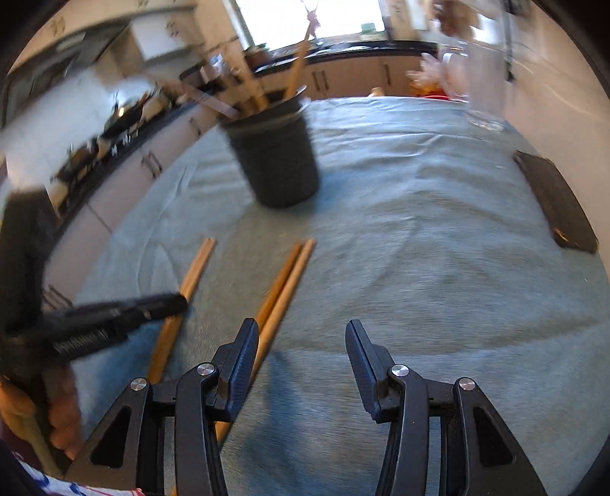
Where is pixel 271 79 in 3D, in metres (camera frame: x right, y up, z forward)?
(-0.180, 1.125, 1.101)

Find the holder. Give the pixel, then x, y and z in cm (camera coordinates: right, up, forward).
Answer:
[276,160], at (-2.0, 8.6, 18.2)

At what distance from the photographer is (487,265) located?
0.432 ft

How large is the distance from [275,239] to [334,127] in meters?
0.23

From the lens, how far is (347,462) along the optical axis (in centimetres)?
8.9

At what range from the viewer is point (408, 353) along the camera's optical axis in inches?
4.64

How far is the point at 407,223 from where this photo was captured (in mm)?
174

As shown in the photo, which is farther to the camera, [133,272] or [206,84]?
[206,84]

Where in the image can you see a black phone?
(557, 202)

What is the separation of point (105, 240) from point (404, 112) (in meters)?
1.11

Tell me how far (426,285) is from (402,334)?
0.124 ft

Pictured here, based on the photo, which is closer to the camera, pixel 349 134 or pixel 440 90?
pixel 349 134

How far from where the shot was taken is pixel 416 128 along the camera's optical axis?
267mm

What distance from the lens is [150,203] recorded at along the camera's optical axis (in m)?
0.34

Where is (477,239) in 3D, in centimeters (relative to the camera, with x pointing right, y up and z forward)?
(13.9, 1.9, 14.6)

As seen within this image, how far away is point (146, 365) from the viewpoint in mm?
154

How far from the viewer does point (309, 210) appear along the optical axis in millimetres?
211

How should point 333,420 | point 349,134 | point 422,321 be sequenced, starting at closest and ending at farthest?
point 333,420 < point 422,321 < point 349,134

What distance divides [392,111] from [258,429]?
455mm
